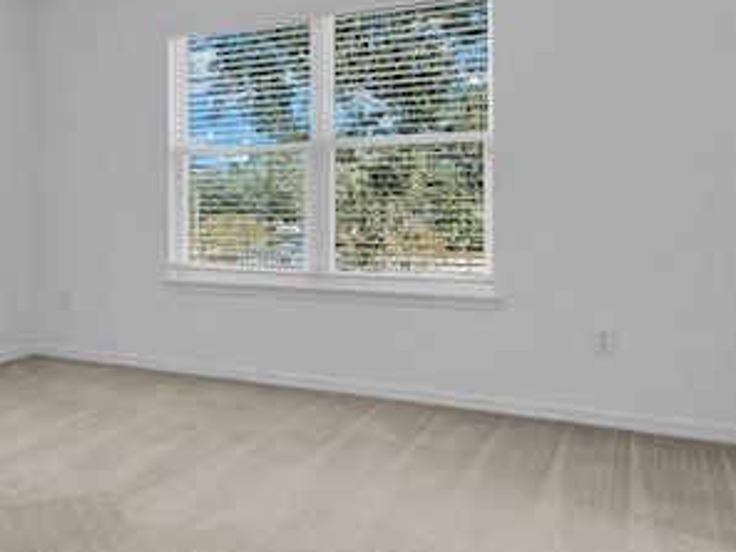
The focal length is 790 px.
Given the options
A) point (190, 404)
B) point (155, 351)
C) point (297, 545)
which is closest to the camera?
point (297, 545)

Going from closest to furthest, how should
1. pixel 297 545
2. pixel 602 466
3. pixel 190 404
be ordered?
pixel 297 545
pixel 602 466
pixel 190 404

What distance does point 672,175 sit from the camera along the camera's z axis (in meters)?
3.65

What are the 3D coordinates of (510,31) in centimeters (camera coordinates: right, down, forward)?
(63, -114, 382)

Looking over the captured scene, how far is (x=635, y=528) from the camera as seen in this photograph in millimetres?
2665

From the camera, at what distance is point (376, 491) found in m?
2.84

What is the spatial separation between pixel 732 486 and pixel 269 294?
2258 mm

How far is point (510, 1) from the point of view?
3800mm

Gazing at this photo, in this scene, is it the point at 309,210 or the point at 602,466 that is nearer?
the point at 602,466

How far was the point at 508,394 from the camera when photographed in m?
3.96

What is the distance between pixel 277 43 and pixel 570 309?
204cm

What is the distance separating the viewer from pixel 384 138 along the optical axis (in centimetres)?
410

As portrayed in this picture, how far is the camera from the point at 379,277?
4.20 meters

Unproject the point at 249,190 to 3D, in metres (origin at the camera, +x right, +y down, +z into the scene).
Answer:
(-0.68, -0.49, 4.49)

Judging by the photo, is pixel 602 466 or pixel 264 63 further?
pixel 264 63

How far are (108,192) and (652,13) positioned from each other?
3.06 m

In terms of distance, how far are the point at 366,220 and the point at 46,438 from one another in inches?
76.7

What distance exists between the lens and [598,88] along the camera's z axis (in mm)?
3715

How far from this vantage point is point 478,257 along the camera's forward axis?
13.2 ft

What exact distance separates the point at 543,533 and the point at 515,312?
4.89ft

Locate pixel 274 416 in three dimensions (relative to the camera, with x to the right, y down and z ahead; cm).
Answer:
(-45, 65, 374)

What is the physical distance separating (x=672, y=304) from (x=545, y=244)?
0.55 m

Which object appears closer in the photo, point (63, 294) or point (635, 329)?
point (635, 329)
